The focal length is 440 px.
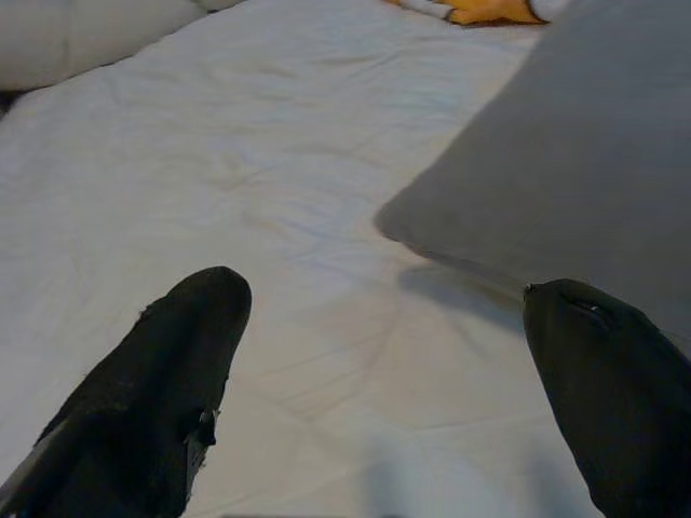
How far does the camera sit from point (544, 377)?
0.302 ft

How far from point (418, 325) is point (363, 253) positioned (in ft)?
0.259

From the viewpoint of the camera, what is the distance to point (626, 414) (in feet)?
0.217

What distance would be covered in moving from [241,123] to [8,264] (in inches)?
11.50

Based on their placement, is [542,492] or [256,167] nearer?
[542,492]

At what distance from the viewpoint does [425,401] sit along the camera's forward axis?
24.5 cm

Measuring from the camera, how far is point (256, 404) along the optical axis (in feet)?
0.892

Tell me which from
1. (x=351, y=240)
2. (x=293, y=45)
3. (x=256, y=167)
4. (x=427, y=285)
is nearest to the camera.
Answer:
(x=427, y=285)

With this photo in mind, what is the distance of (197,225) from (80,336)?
0.444 ft

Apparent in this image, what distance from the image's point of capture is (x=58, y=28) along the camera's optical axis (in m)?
0.828

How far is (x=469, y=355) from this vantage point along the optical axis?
255 millimetres

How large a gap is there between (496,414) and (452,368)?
35mm

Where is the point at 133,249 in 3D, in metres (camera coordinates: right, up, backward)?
(-0.205, 0.010, -0.414)

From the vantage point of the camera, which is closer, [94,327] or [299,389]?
[299,389]

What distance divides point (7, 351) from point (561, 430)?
433mm

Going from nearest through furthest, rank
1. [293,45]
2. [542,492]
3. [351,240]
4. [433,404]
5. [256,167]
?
[542,492], [433,404], [351,240], [256,167], [293,45]

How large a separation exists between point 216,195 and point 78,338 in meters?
0.177

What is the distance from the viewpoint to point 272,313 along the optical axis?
0.316 meters

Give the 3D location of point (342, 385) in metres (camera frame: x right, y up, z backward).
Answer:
(-0.004, -0.077, -0.265)

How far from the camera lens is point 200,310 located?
3.15 inches

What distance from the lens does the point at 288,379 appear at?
27.8 centimetres

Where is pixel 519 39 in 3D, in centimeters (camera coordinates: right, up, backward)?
(19.3, 24.9, -48.9)

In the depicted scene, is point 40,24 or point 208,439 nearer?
point 208,439
